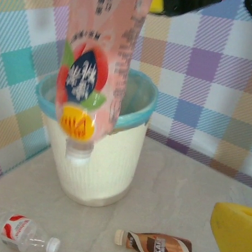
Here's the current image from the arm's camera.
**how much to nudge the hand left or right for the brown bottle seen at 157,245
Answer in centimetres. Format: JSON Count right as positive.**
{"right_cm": 11.6}

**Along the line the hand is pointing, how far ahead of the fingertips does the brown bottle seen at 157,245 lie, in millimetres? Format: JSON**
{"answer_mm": 231}

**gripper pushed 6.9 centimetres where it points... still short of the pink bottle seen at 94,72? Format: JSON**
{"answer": true}

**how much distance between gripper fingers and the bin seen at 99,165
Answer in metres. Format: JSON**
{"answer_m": 0.359}

